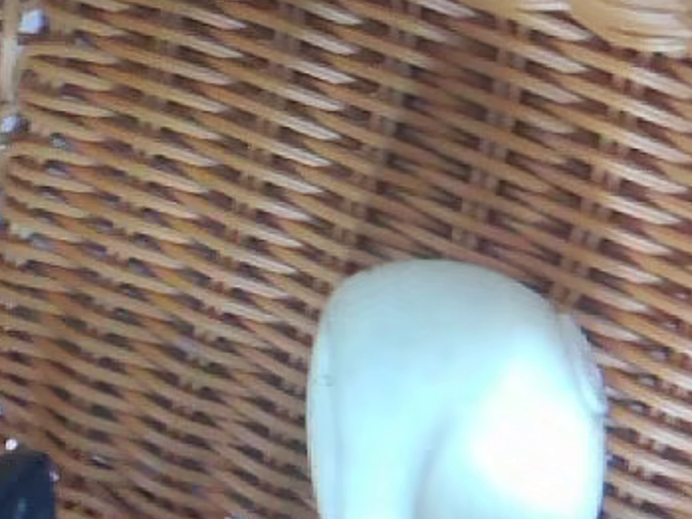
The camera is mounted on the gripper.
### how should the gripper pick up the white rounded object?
Close slowly on opposite sides with light, even force, since its smooth curved surface could slip.

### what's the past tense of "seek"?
sought

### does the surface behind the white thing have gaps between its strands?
yes, small dark gaps

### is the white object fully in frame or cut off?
cut off at the bottom edge

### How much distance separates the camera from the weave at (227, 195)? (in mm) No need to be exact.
199

